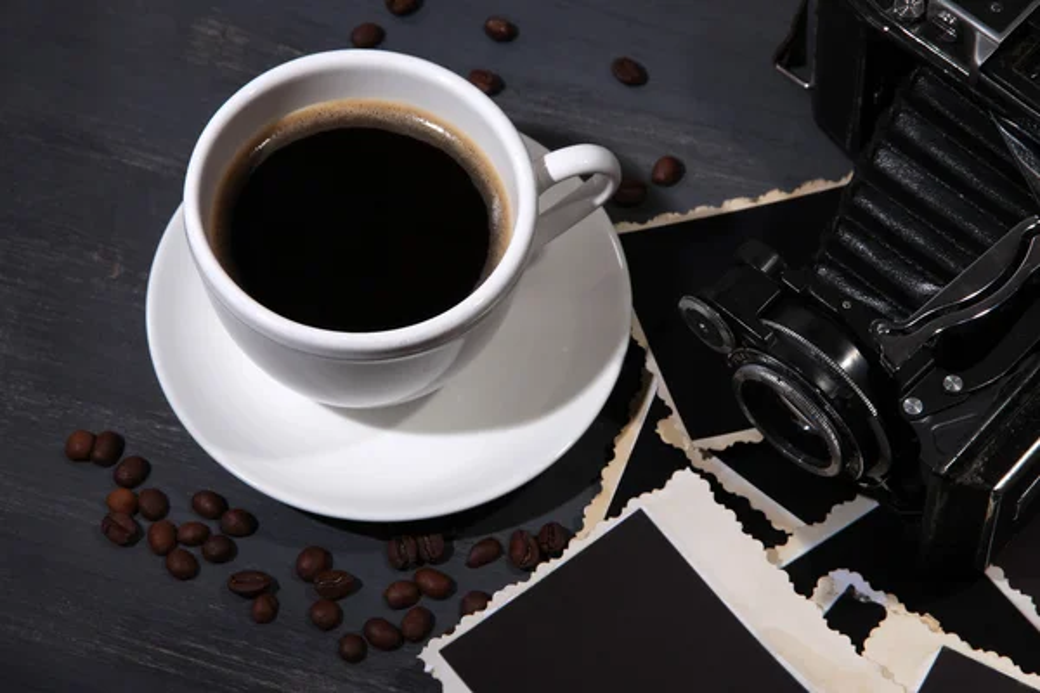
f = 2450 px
As the crow flies, the camera lens at (789, 418) to the white coffee cup at (416, 342) is 14.5 cm.
The spot at pixel (841, 442) appears at a camera distance of 71.8 cm.
A string stretched from the deckled edge photo at (734, 205) to the white saucer at (411, 435) would measure 14.5 cm.
The white saucer has a depth from the camera of 71.5 cm.
The spot at pixel (841, 442) and the spot at pixel (931, 233) are 8.0 cm apart.
The image puts the deckled edge photo at (734, 205) at a depth of 79.1 cm.
The segment joining the spot at pixel (949, 148) and the spot at pixel (479, 532) has a length of 18.4 cm.
